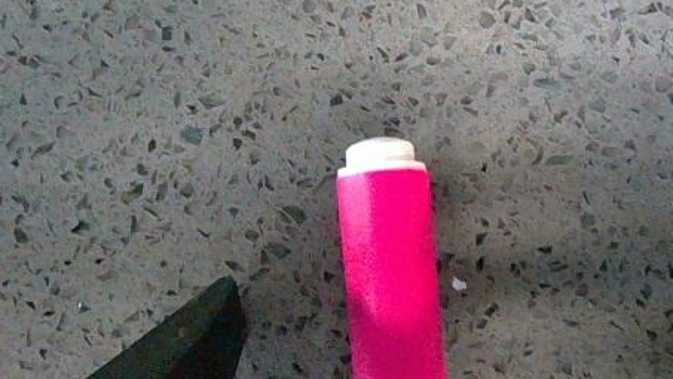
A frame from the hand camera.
Operator: to reach the pink pen at <385, 210> do the jaws go right?
A. No
B. Yes
Robot: A
Operator: How far is the pink pen at <385, 210> from the tool's pointing line, up or down, in the wrist camera image in m?
Robot: 0.017 m up
